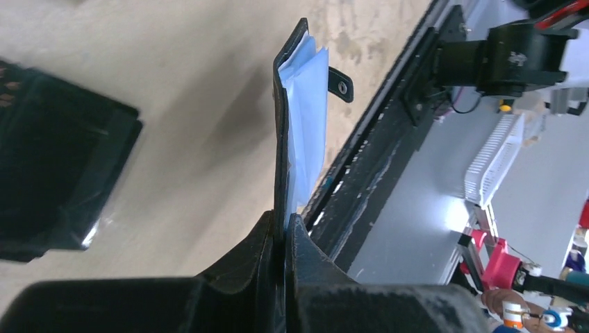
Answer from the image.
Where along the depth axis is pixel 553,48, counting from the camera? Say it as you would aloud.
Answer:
Thirty-four centimetres
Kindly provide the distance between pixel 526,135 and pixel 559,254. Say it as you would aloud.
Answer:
One hundred eighty-nine centimetres
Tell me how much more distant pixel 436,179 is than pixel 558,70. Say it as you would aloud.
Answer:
Twenty-two centimetres
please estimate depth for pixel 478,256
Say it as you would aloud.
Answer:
Eighty-two centimetres
